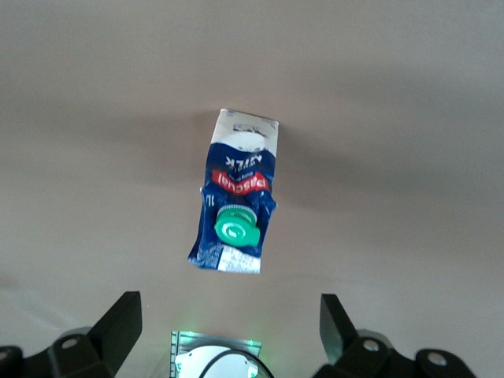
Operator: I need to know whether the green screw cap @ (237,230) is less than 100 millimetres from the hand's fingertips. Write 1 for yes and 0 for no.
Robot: 1
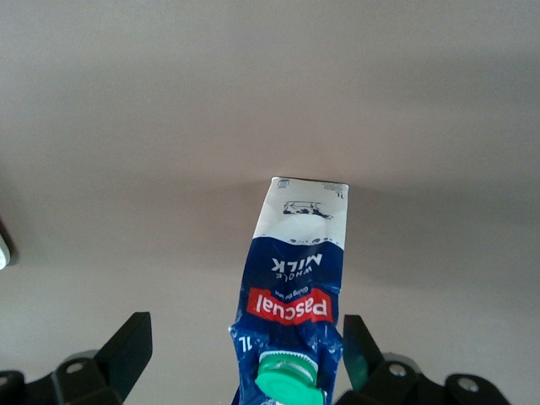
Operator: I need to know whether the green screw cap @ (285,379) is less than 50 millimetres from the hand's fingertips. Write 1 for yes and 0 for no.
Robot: 1
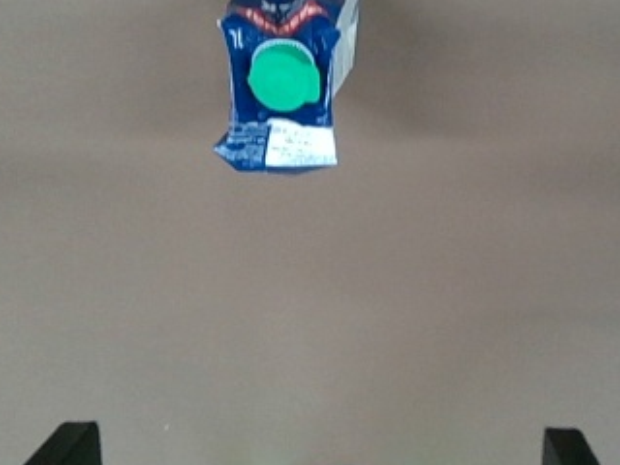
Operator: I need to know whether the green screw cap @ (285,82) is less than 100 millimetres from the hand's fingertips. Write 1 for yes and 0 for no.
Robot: 0
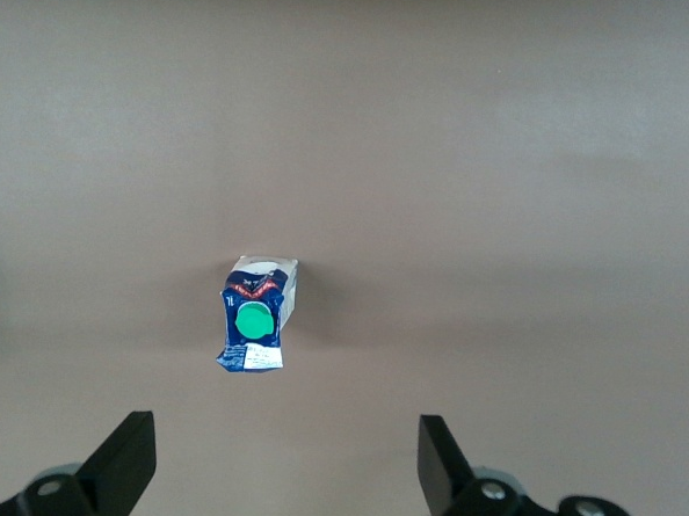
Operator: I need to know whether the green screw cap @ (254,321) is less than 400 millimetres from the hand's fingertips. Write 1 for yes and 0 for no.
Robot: 1
